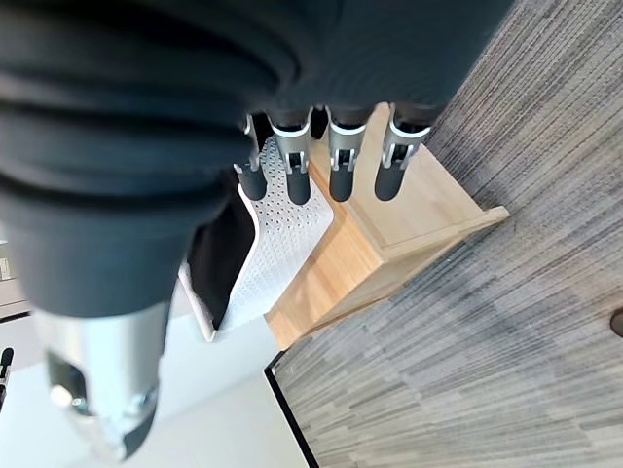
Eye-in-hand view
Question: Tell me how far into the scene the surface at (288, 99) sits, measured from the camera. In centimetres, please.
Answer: 7.3 centimetres

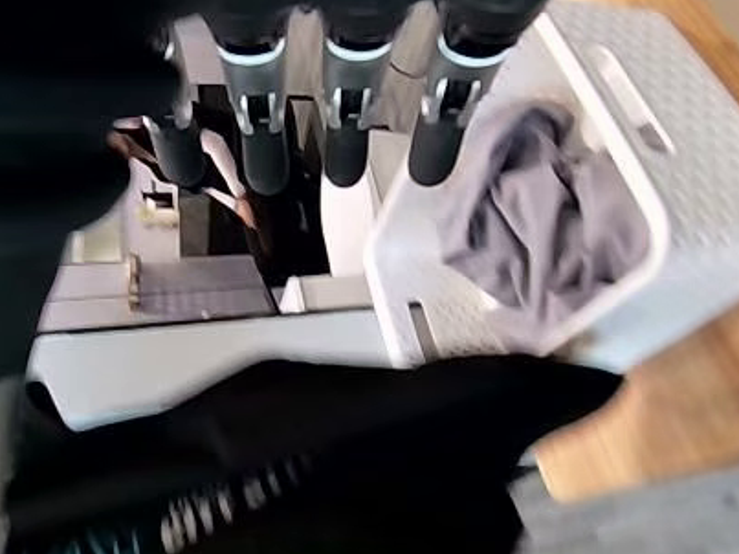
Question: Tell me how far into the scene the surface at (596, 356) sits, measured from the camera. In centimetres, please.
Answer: 46.3 centimetres

